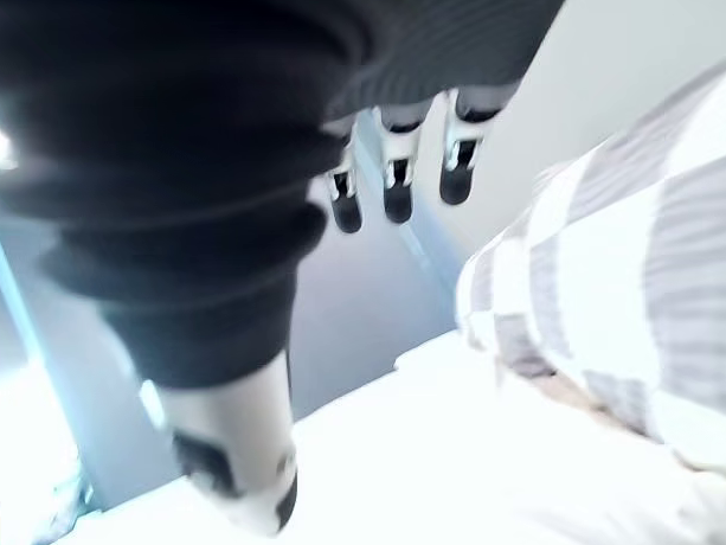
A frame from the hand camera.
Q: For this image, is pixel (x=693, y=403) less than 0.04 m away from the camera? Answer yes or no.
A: No
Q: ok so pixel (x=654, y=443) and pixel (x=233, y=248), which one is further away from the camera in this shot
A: Pixel (x=654, y=443)
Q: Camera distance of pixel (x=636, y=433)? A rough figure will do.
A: 0.13 m
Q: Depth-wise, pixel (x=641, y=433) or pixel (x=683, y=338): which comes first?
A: Pixel (x=683, y=338)
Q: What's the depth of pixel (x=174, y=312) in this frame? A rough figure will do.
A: 0.07 m
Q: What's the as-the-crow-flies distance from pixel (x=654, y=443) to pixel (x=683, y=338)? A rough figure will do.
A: 0.06 m
